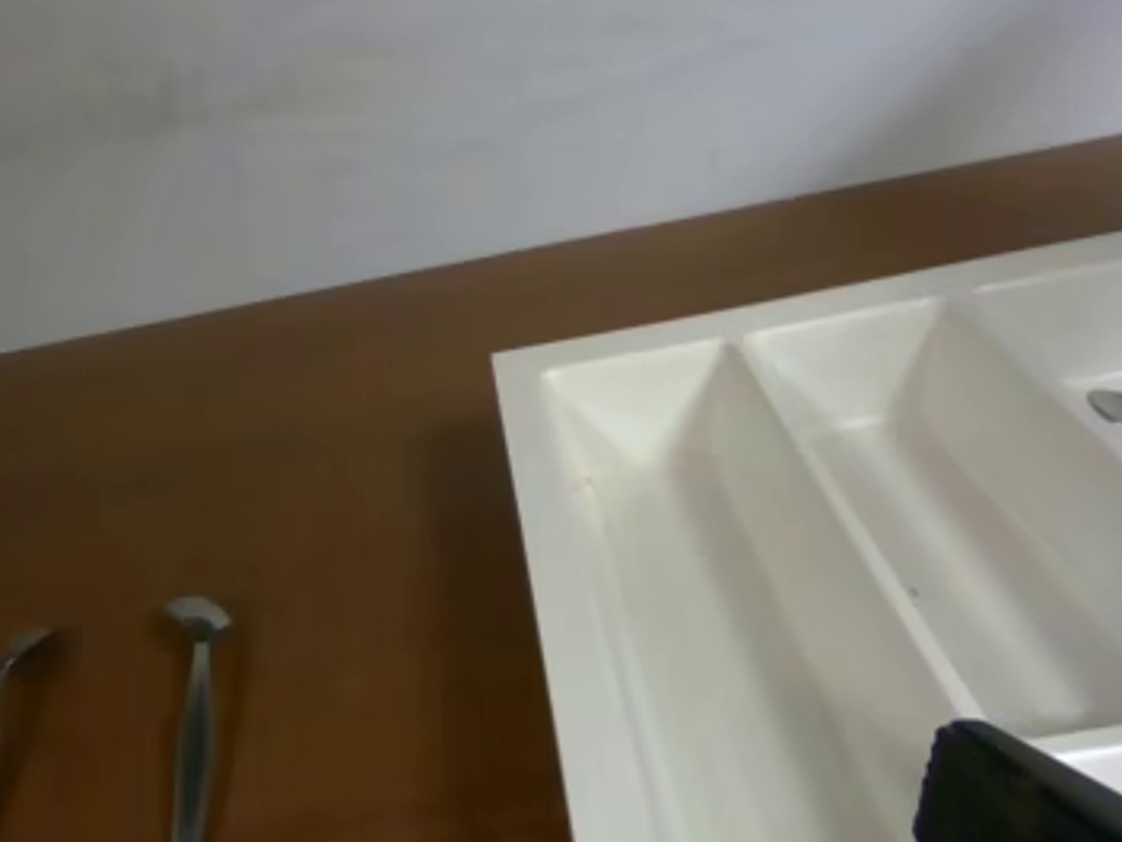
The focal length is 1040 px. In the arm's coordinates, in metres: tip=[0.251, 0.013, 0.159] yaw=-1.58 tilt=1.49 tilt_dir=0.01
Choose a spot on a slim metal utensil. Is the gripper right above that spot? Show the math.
Slim metal utensil: at (201, 617)
Where the gripper would land: below the picture
Offset right in the picture ≈ -0.125 m
Offset up in the picture ≈ 0.230 m
Picture right, in the arm's axes = (cos(yaw), sin(yaw)) = (cos(-1.58), sin(-1.58)) = (-0.009, -1.000)
Picture up, in the arm's axes = (-sin(yaw), cos(yaw)) = (1.000, -0.009)
Move = offset right × picture right + offset up × picture up = -0.125 × (-0.009, -1.000) + 0.230 × (1.000, -0.009) = (0.231, 0.123) m
Goal = tip + move = (0.251, 0.013) + (0.231, 0.123) = (0.482, 0.136) m
Distance to move = √(0.231² + 0.123²) = 0.262 m
Lined up (within 0.02 m)? 0.262 ≥ 0.02, so no
